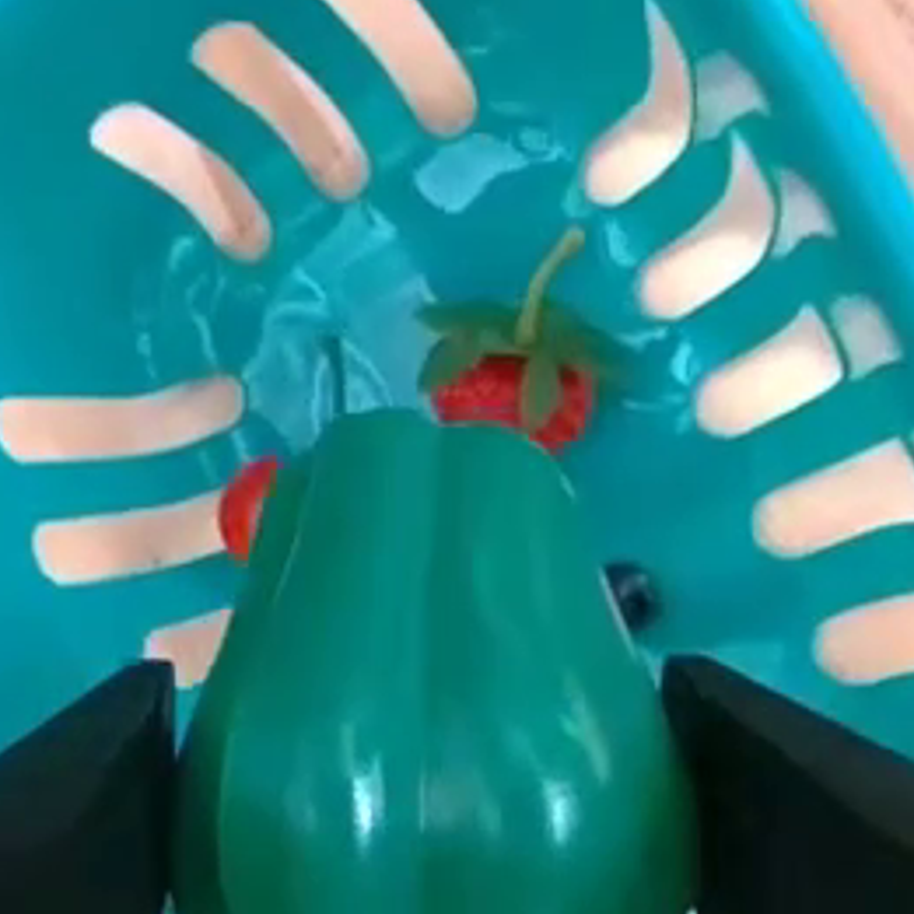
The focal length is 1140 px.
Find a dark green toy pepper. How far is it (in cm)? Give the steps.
Position in the image: (428, 723)
Endpoints: (177, 851), (630, 646)
Span in the image = sqrt((630 - 177)**2 + (851 - 646)**2) = 497 px
Real span ~ 4.1 cm
Distance from the camera = focal length * real span / span in the image = 1140 * 4.1 / 497 = 9.4 cm
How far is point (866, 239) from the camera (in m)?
0.124
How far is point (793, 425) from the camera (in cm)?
21.8
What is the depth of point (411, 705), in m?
0.086
